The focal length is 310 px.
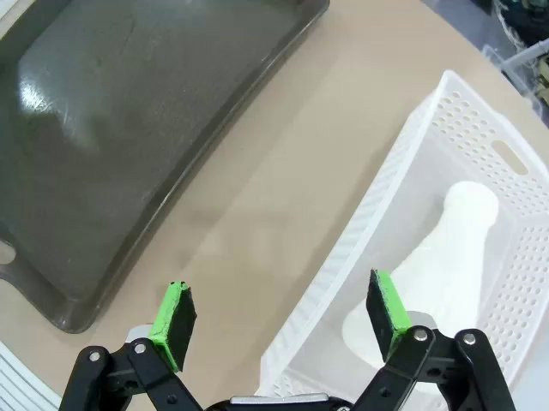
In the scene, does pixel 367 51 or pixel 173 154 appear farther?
pixel 367 51

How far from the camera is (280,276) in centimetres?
25.0

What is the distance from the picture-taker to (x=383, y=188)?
212mm

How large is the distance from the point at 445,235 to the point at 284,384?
0.576 feet

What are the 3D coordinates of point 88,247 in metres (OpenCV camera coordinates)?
(-0.156, 0.028, 0.227)

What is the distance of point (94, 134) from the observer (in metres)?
0.234

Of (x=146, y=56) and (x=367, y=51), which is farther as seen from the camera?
(x=367, y=51)

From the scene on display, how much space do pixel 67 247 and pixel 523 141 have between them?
0.416 meters

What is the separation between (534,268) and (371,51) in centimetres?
28.4

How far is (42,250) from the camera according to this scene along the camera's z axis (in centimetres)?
22.0

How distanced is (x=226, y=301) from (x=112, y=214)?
118mm

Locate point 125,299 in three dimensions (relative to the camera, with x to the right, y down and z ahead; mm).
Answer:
(-124, 71, 231)

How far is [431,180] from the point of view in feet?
0.908

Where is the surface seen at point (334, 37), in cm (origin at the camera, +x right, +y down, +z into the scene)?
(6.0, -17.9, 27.6)

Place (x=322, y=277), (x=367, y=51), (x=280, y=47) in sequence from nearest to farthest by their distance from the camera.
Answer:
(x=322, y=277) < (x=280, y=47) < (x=367, y=51)

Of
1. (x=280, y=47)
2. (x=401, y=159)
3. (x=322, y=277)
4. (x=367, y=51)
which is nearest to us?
(x=401, y=159)

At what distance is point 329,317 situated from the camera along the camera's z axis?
0.252 m

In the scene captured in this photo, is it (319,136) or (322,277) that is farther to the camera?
(319,136)

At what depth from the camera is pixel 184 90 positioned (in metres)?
0.248

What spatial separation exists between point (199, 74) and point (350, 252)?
19.6cm

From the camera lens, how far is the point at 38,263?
218 millimetres

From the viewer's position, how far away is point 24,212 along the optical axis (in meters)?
0.219
